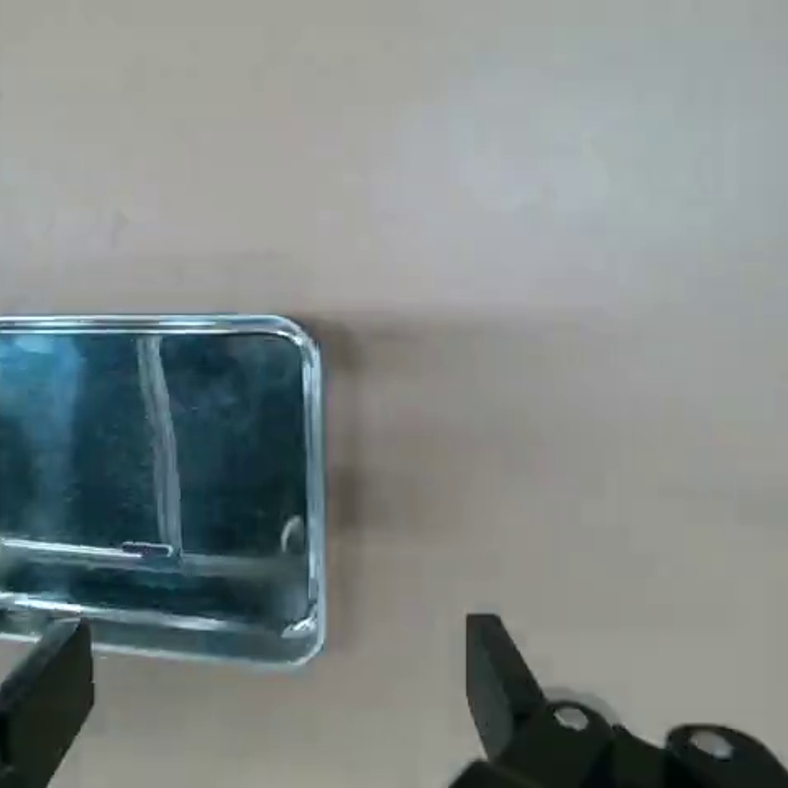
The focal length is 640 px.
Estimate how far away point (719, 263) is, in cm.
30.4
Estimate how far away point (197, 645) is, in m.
0.385
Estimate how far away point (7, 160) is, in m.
0.360
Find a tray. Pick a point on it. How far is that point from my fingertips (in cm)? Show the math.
Where the fingertips would meet: pixel (284, 619), depth ≈ 15.6 cm
Tray: pixel (112, 476), depth ≈ 38.5 cm
Forward = object depth - fingertip depth = 38.5 - 15.6 = 22.9 cm
Right of the fingertips ≈ -11.7 cm
Down from the fingertips ≈ -0.6 cm
Straight-line distance = √(forward² + right² + down²) = √(22.9² + (-11.7)² + (-0.6)²) = 25.7 cm
